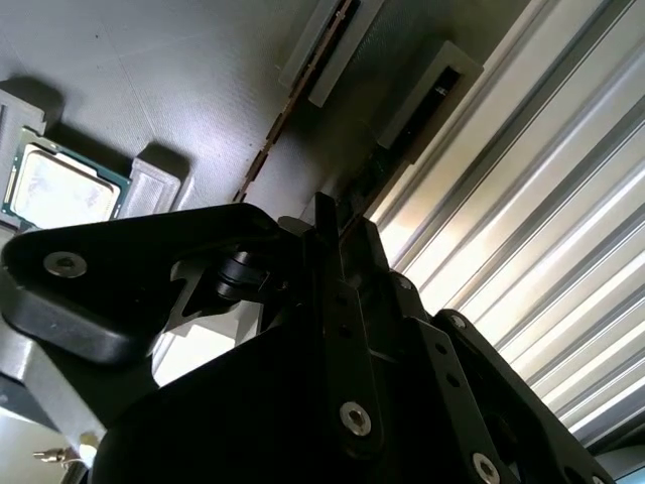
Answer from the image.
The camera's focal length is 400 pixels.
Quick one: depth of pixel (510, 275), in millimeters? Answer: 191 mm
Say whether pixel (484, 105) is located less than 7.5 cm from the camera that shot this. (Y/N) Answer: N
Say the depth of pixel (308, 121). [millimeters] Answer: 145 mm
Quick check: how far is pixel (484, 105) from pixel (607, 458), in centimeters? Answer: 25.1 cm
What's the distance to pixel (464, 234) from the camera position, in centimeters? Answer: 17.9 cm
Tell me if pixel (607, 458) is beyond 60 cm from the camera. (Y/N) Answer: N
